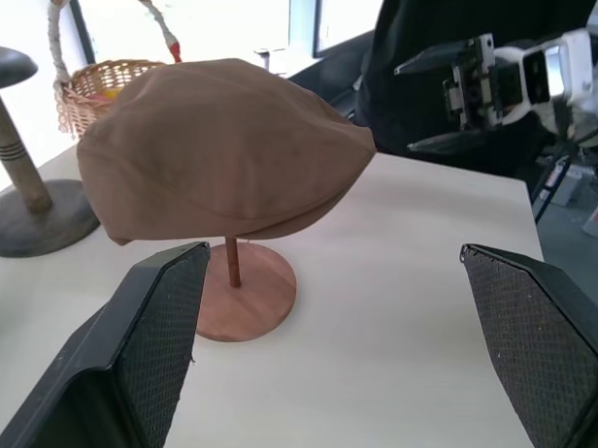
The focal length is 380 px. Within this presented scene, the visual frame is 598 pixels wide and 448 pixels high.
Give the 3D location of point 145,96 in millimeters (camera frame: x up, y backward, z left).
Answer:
(93, -276, 111)

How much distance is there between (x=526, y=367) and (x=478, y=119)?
325 millimetres

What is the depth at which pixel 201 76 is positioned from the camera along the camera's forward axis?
0.294 metres

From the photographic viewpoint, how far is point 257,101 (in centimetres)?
28.0

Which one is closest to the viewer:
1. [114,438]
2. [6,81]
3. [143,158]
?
[114,438]

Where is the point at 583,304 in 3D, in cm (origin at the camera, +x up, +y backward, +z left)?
(-1.4, -6.5, -5.0)

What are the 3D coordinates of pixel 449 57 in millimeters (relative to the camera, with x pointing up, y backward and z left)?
(156, -354, -141)

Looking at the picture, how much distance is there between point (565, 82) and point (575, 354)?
1.135 feet

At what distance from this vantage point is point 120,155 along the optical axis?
26.2cm

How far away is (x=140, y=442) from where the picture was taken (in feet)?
0.214

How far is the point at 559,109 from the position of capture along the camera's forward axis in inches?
13.03

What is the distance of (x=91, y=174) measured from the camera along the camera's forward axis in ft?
0.887

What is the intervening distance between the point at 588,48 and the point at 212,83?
1.032ft

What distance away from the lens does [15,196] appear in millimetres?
542

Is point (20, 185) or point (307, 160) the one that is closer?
point (307, 160)

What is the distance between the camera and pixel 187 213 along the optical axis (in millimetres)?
271

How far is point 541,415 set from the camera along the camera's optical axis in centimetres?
7.0

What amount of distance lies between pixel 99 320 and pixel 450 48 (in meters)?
0.381

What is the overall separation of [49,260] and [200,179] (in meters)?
0.318

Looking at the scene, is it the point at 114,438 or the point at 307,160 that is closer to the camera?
the point at 114,438

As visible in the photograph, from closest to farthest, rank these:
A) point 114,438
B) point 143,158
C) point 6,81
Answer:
point 114,438, point 143,158, point 6,81

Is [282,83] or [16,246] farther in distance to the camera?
[16,246]

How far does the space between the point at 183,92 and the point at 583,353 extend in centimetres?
27.9
